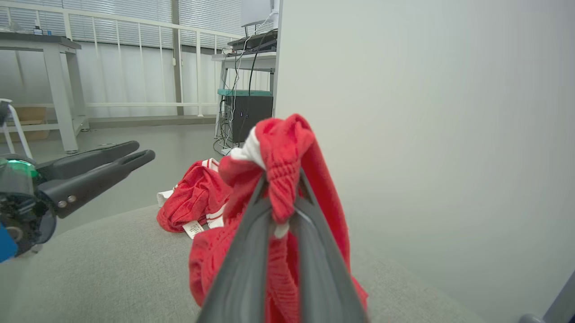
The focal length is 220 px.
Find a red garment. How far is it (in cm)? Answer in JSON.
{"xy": [200, 194], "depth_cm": 37.5}
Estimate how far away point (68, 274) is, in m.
0.283
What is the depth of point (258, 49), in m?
1.232
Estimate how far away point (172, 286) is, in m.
0.274
